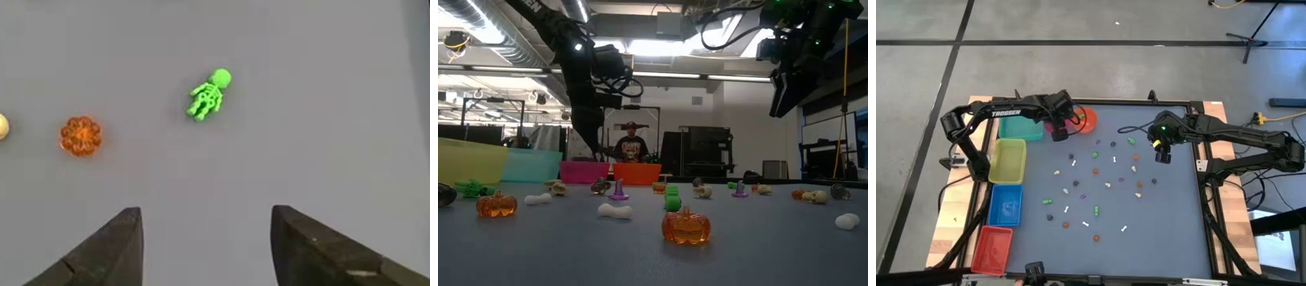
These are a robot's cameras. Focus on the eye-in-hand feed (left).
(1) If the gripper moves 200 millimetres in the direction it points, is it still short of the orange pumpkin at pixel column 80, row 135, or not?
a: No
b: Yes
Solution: a
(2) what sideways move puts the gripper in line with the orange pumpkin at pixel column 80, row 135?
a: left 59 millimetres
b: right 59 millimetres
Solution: a
